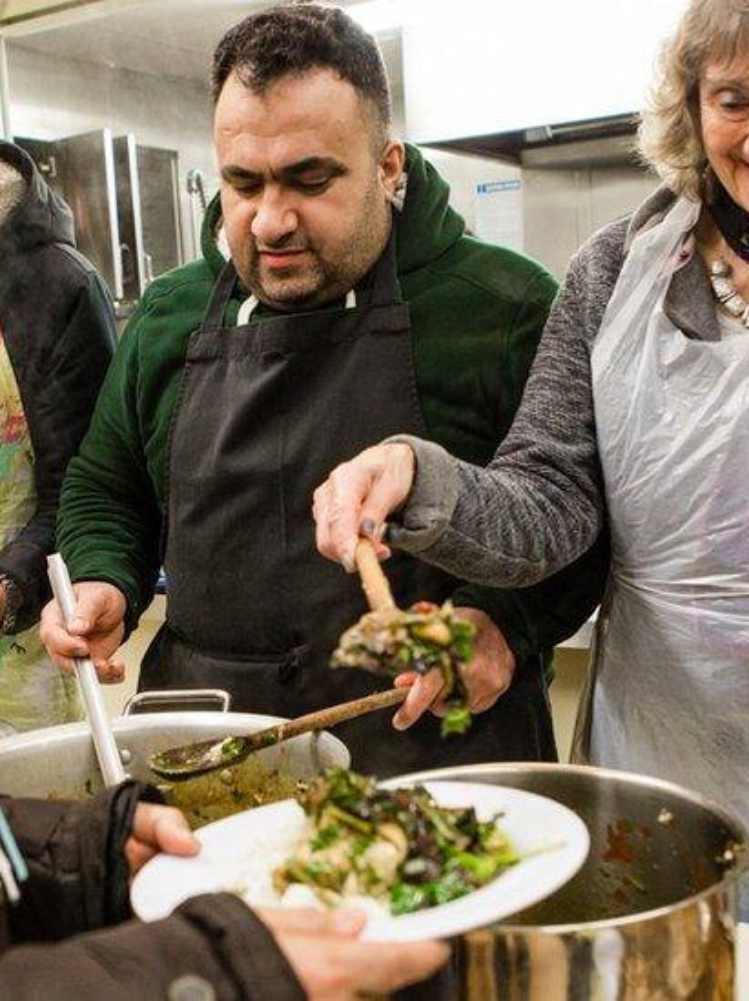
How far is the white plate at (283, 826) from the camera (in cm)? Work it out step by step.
Opposite edges: (149, 861), (585, 861)
Actual size: about 30.7 cm
Size in pixels = 585 - 149 = 436 px
Focal length: about 1200 px
Distance = focal length * actual size / size in pixels = 1200 * 30.7 / 436 = 84.5 cm
